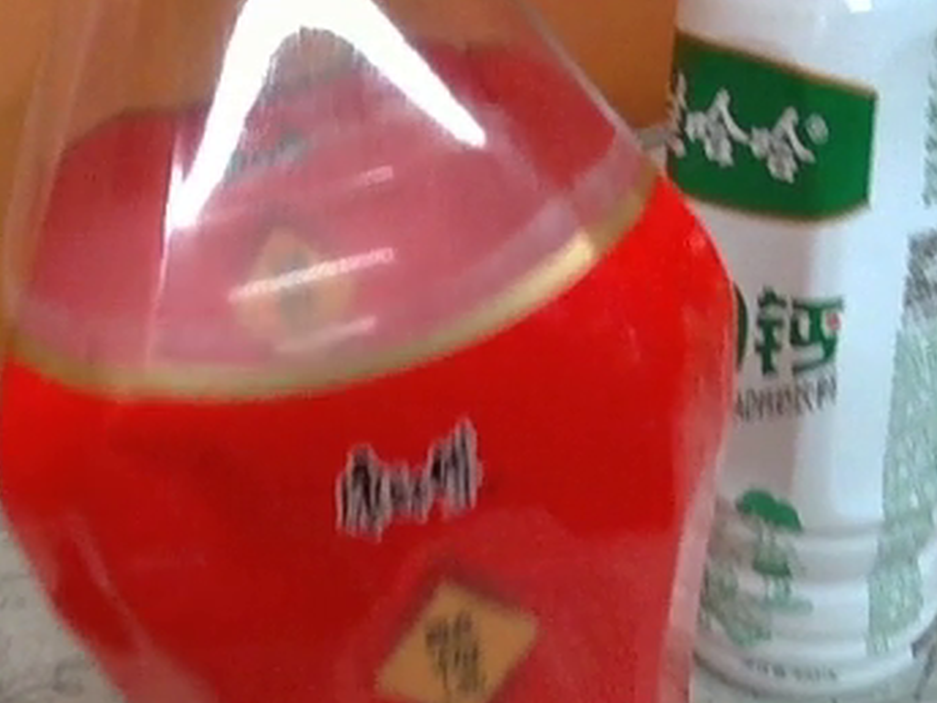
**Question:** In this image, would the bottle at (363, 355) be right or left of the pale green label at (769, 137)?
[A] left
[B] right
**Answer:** [A] left

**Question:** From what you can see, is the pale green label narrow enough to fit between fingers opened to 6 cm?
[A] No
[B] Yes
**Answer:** [B] Yes

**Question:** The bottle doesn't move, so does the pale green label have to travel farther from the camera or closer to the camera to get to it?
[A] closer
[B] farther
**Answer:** [A] closer

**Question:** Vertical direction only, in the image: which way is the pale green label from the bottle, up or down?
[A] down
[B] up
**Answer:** [B] up

